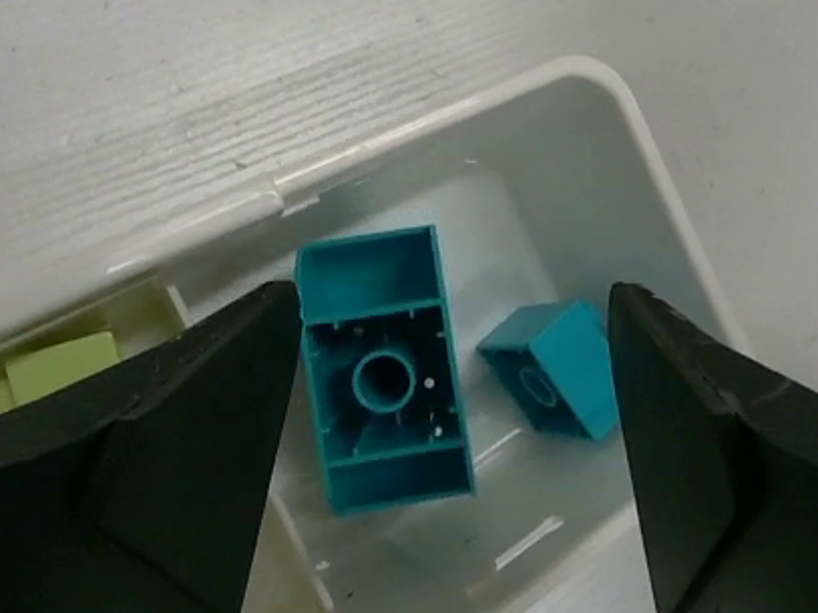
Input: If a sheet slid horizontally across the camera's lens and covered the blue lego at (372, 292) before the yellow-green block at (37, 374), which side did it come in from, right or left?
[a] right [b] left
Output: [a]
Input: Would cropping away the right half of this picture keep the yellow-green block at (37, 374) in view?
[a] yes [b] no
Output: [a]
